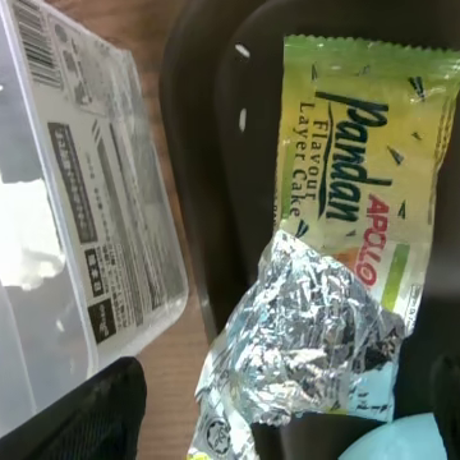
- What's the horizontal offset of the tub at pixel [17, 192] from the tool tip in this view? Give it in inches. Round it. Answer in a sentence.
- Measured left/right from the fingertips, the tub at pixel [17, 192] sits 2 inches left.
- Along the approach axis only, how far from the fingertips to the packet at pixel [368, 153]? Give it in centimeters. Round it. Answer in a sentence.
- The packet at pixel [368, 153] lies ahead of the gripper tips, along the gripper axis, by 6 centimeters.
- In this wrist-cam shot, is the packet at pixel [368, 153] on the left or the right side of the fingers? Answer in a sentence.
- The packet at pixel [368, 153] is positioned to the gripper's right.
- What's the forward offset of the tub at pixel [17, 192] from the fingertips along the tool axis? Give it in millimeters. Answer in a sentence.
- The approach-axis offset between the TCP and the tub at pixel [17, 192] is 8 millimeters.
